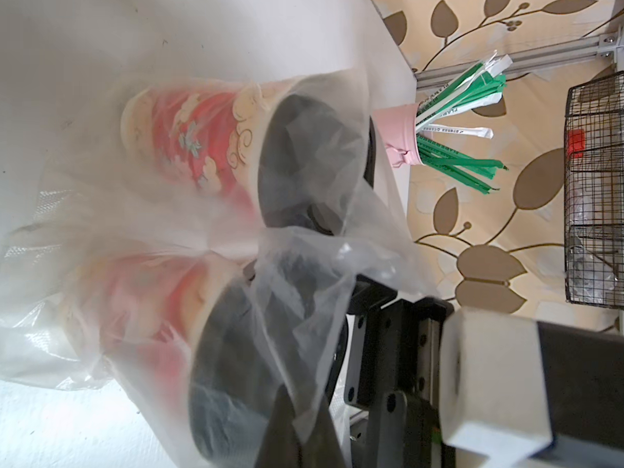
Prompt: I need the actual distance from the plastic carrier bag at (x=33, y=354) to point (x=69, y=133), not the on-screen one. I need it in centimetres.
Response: about 13.8 centimetres

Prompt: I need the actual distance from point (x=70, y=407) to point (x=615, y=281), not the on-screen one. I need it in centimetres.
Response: about 78.6 centimetres

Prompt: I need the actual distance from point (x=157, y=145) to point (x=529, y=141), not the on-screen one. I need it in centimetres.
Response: about 81.1 centimetres

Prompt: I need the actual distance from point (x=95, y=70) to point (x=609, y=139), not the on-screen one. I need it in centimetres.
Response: about 80.3 centimetres

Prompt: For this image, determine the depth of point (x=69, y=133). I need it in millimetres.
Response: about 227 millimetres

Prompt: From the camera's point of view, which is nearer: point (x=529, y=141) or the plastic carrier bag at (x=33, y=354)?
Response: the plastic carrier bag at (x=33, y=354)

